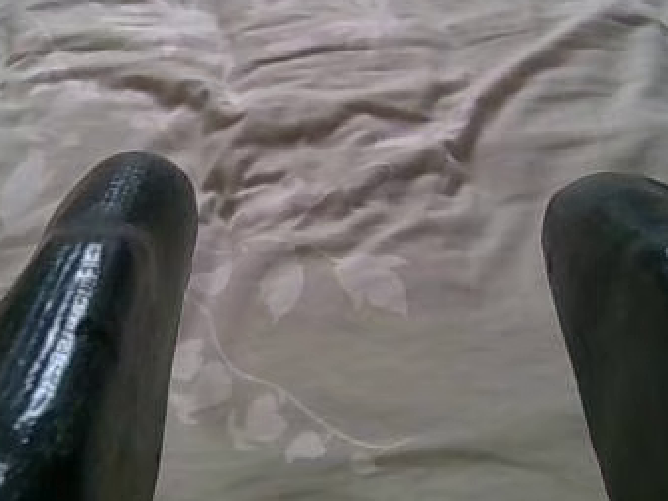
The depth at point (605, 123) is 43.9 cm.
The camera's distance to point (500, 270) comes out to 38.2 cm.
Comparing point (238, 82) and point (407, 347), the more distant object is point (238, 82).
Point (480, 199) lies at roughly 40.9 cm from the camera.
From where the picture was taken, point (367, 347) is about 35.8 cm away.
In camera coordinates, point (318, 107) has a depth of 45.2 cm.
